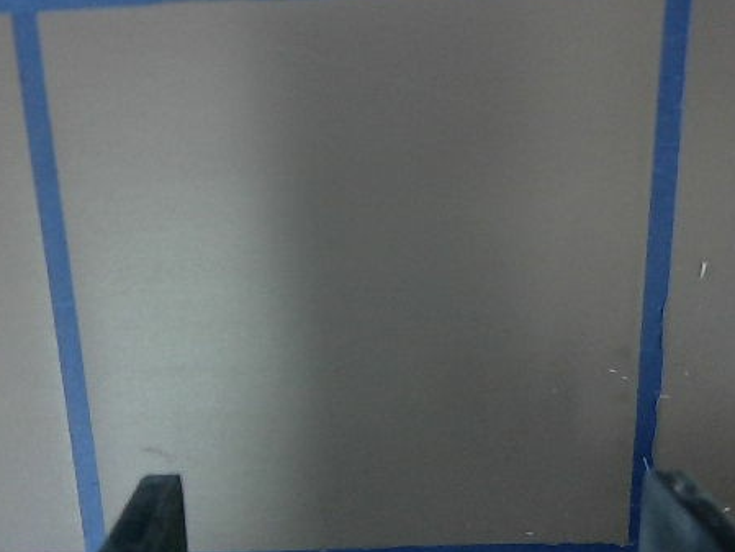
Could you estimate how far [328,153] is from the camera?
0.968ft

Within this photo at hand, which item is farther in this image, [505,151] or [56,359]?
[56,359]

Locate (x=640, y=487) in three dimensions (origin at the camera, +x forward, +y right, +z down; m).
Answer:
(0.324, 0.116, 0.090)

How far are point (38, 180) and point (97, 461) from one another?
0.120 m

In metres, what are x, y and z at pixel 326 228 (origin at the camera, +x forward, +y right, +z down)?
(0.301, -0.016, -0.019)

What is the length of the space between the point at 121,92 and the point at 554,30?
0.536ft

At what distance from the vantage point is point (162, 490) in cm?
13.4

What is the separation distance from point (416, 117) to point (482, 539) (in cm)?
18.1

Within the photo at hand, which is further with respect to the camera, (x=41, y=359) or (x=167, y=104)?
(x=41, y=359)

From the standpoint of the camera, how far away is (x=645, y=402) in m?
0.315

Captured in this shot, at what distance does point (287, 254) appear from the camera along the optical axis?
304mm

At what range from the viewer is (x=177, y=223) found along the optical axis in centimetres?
30.2

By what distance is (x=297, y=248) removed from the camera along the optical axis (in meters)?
0.303

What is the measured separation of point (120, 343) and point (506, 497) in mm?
175

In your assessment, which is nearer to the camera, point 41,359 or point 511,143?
point 511,143

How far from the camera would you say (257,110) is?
11.51 inches

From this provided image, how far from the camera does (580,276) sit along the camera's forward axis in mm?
304

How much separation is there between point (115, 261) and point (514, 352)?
6.50 inches

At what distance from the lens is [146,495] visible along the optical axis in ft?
0.434

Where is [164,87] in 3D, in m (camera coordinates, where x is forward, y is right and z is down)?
(0.291, -0.077, -0.071)

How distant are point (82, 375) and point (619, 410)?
223 millimetres
